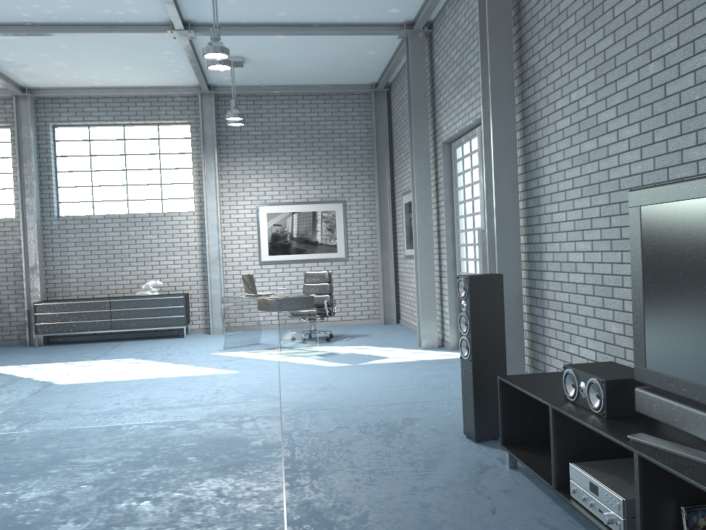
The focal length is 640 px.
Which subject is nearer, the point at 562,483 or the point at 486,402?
the point at 562,483

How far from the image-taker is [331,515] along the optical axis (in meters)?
2.98

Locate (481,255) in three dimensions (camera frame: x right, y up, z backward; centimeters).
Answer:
(132, 10, -657)

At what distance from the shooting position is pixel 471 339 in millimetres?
3969

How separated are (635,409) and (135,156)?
31.5 feet

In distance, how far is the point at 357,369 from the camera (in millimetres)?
6692

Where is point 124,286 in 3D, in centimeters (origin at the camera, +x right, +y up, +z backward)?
(-372, -35, -1045)

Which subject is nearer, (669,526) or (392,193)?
(669,526)

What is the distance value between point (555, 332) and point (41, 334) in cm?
803

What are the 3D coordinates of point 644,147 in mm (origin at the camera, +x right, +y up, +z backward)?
(1602, 646, -3521)

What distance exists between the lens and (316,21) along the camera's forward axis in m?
7.69

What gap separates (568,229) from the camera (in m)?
4.47

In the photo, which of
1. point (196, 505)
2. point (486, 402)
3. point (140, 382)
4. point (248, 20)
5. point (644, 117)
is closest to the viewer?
point (196, 505)

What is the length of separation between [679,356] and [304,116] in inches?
362

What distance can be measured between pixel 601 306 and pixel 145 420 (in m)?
3.43

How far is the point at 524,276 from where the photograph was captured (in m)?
5.31

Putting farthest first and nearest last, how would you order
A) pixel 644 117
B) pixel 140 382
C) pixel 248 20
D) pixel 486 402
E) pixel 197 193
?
1. pixel 197 193
2. pixel 248 20
3. pixel 140 382
4. pixel 486 402
5. pixel 644 117

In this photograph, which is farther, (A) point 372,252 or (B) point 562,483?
(A) point 372,252

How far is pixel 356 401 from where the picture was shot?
5.26m

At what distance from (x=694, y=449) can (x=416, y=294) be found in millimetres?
5947

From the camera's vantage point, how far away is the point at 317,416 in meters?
4.82

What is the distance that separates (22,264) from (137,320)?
2.14 meters

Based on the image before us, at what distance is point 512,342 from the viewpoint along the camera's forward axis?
5.09m
